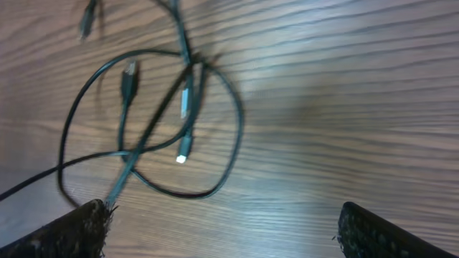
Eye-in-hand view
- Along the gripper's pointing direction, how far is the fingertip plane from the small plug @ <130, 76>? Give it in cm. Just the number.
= 16.8
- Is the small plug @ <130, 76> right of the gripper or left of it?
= left
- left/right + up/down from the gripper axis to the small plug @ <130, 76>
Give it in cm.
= 10.2 to the left, 2.0 up
